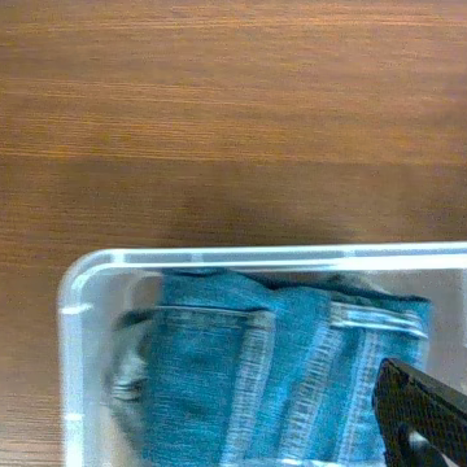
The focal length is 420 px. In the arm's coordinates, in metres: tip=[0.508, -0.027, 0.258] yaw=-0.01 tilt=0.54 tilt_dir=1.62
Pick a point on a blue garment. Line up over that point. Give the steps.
Blue garment: pixel (263, 354)
Spot straight below the gripper: (180, 316)
Error right in the image ≈ 0.046 m
Error up in the image ≈ -0.020 m
Image right, in the arm's axes = (cos(yaw), sin(yaw)) = (cos(-0.01), sin(-0.01)) = (1.000, -0.010)
Image up, in the arm's axes = (-sin(yaw), cos(yaw)) = (0.010, 1.000)
Move = error right · image right + error up · image up = 0.046 · (1.000, -0.010) + (-0.020) · (0.010, 1.000) = (0.046, -0.020) m
Goal = tip + move = (0.508, -0.027) + (0.046, -0.020) = (0.554, -0.047) m
Distance to move = √(0.046² + (-0.020)²) = 0.050 m
Lined up to begin with (within 0.02 m)? 0.050 ≥ 0.02, so no
